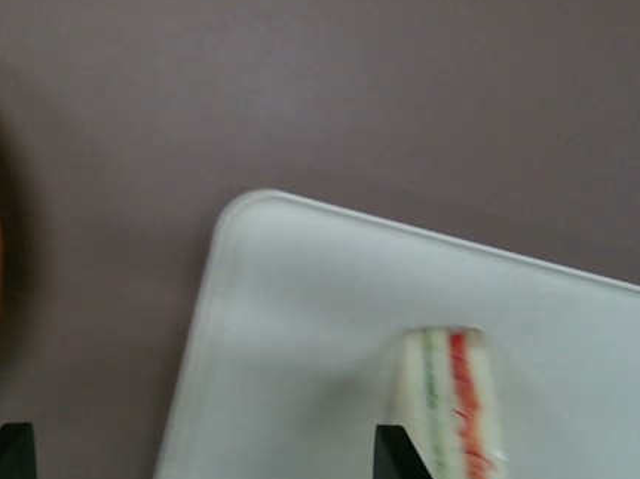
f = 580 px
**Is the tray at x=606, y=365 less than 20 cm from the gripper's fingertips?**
No

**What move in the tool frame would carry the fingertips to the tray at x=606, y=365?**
Right: 24.0 cm, down: 5.6 cm, forward: 19.4 cm

